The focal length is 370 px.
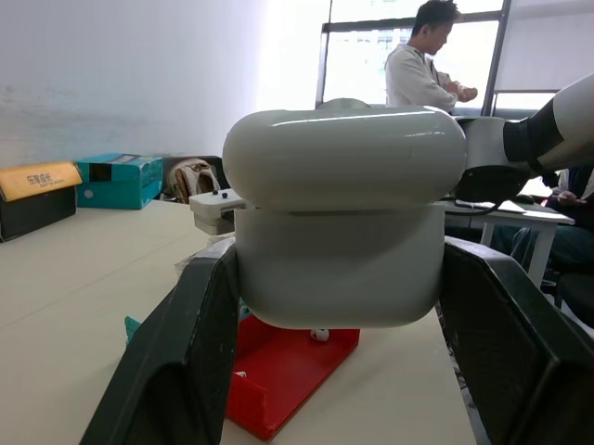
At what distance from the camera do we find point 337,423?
25.3cm

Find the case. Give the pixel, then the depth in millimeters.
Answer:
(343, 233), 84 millimeters

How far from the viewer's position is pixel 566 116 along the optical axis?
309 mm

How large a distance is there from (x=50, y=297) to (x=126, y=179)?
45.5 centimetres

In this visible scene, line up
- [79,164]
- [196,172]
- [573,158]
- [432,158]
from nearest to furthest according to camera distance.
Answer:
1. [432,158]
2. [573,158]
3. [79,164]
4. [196,172]

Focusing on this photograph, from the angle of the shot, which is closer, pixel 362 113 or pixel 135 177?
pixel 362 113

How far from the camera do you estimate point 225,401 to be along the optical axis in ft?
0.246

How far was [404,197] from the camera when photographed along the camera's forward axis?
0.246 feet

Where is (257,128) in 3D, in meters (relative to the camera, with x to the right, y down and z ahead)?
(-0.007, -0.020, 0.073)

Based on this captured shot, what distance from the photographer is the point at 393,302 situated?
3.32 inches

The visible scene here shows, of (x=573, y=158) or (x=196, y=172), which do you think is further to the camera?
(x=196, y=172)

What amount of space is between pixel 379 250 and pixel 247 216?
33mm

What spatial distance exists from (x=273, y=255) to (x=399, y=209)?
3.1 centimetres

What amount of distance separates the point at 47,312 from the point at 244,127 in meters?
0.395

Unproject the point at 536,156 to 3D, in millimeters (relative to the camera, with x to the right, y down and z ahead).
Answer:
(231, -66, 335)

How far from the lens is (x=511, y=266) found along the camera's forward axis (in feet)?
0.236

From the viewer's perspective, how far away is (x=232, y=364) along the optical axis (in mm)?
82

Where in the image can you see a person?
[422, 65]

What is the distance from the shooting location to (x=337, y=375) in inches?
11.89
